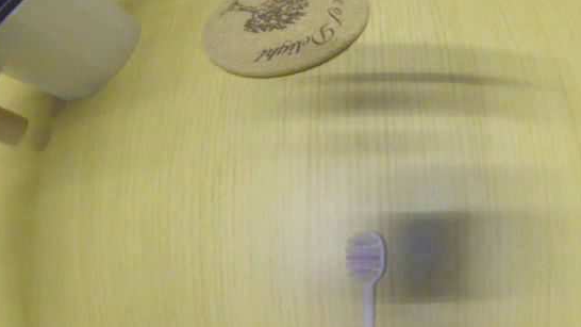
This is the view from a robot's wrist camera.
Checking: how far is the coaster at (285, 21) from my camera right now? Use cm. 17.1 cm
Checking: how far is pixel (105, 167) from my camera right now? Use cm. 17.4 cm
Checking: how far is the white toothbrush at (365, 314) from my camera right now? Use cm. 11.8 cm
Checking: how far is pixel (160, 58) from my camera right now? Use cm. 19.0 cm
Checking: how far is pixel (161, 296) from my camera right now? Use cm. 14.4 cm
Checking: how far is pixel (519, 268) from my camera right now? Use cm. 11.0 cm
